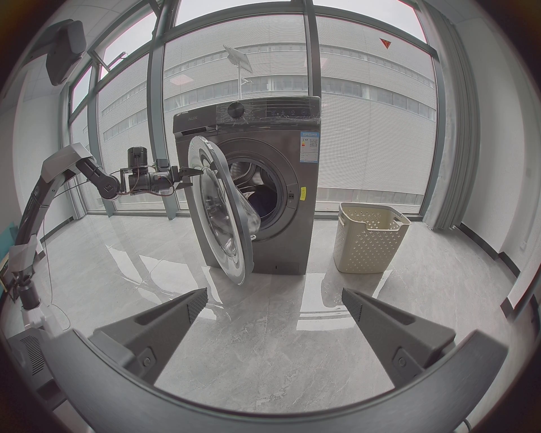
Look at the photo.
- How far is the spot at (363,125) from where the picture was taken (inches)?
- 38.4in
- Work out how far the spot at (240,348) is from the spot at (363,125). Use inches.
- 64.8in
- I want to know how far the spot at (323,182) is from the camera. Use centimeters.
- 125.1cm
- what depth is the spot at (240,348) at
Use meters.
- 0.444m
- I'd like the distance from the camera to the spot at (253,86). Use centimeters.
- 96.6cm
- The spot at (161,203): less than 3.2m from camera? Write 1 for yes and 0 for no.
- 1
